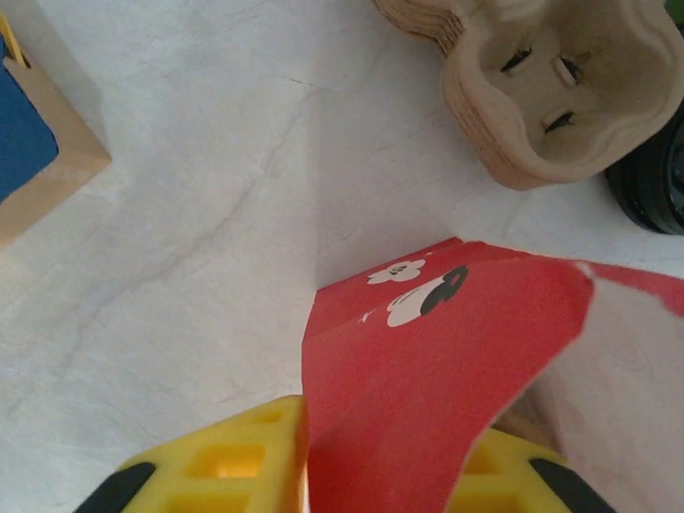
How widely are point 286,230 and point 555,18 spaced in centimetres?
20.8

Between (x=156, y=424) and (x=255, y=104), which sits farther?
(x=156, y=424)

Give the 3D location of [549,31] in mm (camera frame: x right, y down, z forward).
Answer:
(126, -133, 245)

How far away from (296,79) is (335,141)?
2.00 inches

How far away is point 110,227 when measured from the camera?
0.303 meters

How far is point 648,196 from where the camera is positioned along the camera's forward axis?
0.258 meters

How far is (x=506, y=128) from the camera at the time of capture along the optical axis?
0.713 feet

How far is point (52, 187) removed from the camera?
27.2 cm

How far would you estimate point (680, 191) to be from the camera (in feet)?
0.825

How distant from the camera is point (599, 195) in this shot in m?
0.300

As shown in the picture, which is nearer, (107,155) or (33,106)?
(33,106)

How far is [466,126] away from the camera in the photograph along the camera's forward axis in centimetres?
24.1

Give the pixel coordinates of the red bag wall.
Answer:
[449, 353]

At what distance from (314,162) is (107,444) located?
0.867 feet

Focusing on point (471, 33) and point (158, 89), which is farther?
point (158, 89)

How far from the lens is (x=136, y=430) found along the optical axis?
0.317m

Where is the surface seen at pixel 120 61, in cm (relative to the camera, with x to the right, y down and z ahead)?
(-15.2, -13.9, 29.3)

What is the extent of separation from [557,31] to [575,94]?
0.126 ft
